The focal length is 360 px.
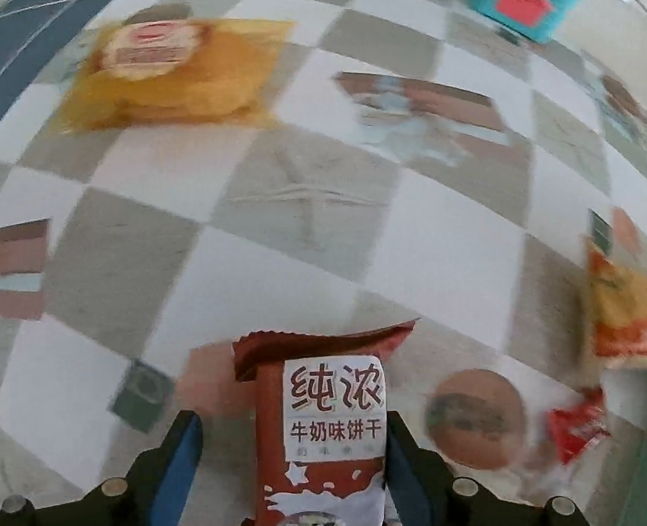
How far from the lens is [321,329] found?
0.425 ft

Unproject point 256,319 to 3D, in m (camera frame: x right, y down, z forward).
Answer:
(-0.025, 0.020, 0.128)

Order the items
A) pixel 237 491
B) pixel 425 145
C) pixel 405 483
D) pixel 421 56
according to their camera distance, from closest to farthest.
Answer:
pixel 405 483, pixel 237 491, pixel 425 145, pixel 421 56

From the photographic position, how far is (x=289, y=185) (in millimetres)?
148

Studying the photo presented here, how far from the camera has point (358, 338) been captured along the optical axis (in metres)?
0.11

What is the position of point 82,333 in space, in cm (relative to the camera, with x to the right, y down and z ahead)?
(-9.7, 2.5, 11.9)

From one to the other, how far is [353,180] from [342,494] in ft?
0.39

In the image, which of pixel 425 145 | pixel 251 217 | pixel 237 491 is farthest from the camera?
pixel 425 145

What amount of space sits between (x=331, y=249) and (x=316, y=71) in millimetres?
103

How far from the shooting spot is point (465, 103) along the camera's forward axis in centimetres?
17.7

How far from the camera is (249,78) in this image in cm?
13.7

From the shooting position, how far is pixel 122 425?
0.360ft

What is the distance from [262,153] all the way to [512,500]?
187 millimetres

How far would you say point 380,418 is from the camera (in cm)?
9.8

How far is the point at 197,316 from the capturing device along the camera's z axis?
0.13 m

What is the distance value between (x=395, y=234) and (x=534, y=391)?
92mm

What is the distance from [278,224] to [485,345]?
0.10 m

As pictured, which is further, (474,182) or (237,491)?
(474,182)

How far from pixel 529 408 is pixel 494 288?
55mm

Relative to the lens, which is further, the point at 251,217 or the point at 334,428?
the point at 251,217

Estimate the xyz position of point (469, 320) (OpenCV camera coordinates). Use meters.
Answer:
(0.060, 0.022, 0.137)

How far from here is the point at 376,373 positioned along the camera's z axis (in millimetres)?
102

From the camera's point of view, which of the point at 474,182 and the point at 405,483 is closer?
the point at 405,483
